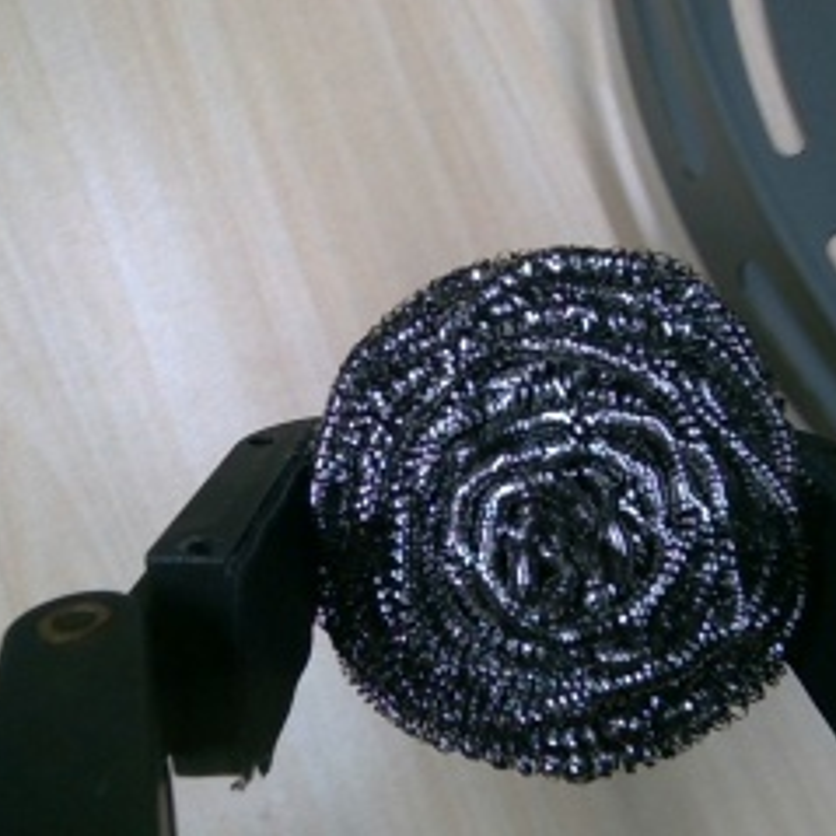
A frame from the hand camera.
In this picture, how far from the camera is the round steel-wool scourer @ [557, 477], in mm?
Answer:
76 mm or so.
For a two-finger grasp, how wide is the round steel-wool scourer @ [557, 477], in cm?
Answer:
Somewhere near 5 cm.
